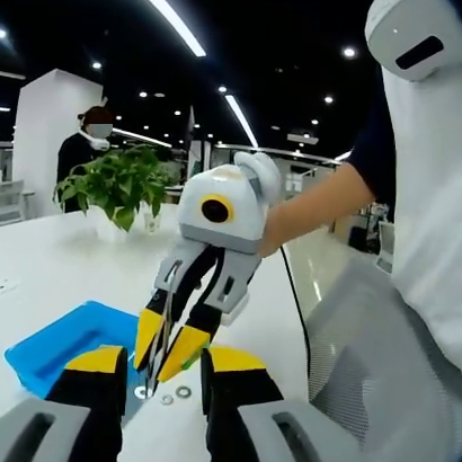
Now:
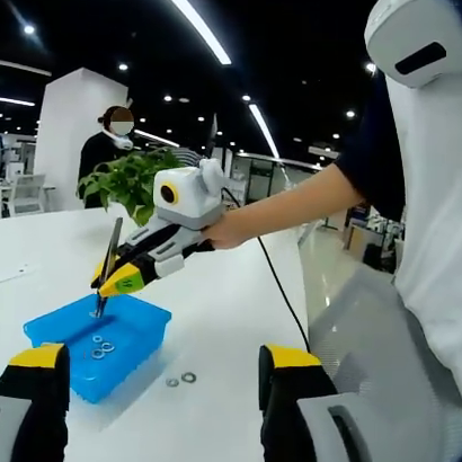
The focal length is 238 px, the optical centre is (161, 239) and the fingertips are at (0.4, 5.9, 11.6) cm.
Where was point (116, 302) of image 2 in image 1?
[99, 315]
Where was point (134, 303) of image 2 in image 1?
[118, 317]
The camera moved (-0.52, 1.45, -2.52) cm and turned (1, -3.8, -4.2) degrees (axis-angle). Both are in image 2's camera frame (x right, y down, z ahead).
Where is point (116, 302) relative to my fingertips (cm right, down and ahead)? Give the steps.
In image 1: (99, 315)
Lens distortion: too large to triangulate
Depth by eye ≈ 36.6 cm
Right of the camera ≈ -7.2 cm
Down from the camera ≈ 10.0 cm
From the fingertips = (right, down, depth) − fingertips = (-7.2, 10.0, 36.6) − (0.4, 5.9, 11.6) = (-7.6, 4.1, 25.0) cm
Between the fingers? no
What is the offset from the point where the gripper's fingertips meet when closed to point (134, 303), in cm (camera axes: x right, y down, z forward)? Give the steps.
In image 1: (118, 317)
Lens distortion: too large to triangulate
Depth by eye ≈ 34.8 cm
Right of the camera ≈ -4.1 cm
Down from the camera ≈ 9.6 cm
From the fingertips = (right, down, depth) − fingertips = (-4.1, 9.6, 34.8) − (0.4, 5.9, 11.6) = (-4.5, 3.7, 23.2) cm
Between the fingers? no
